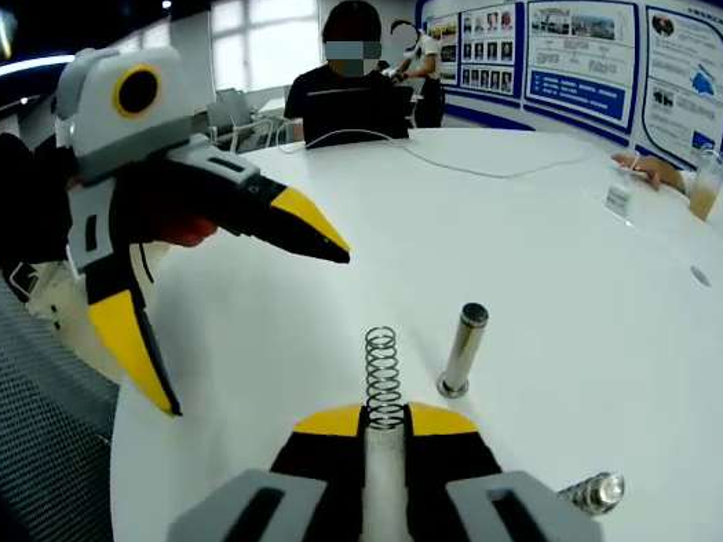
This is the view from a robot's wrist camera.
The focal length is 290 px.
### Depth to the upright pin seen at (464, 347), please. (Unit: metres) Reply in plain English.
The camera sees the upright pin seen at (464, 347) at a depth of 0.114 metres.

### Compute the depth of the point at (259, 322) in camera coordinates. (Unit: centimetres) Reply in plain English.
Measured from the camera, the point at (259, 322) is 19.0 centimetres away.

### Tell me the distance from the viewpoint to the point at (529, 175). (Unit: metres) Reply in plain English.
The estimated depth of the point at (529, 175) from the camera is 0.400 metres.

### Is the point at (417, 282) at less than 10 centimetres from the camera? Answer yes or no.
No.

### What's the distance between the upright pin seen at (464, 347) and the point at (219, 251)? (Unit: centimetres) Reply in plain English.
Measured point to point, the upright pin seen at (464, 347) and the point at (219, 251) are 24.8 centimetres apart.

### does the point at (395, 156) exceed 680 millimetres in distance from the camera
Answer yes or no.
No.

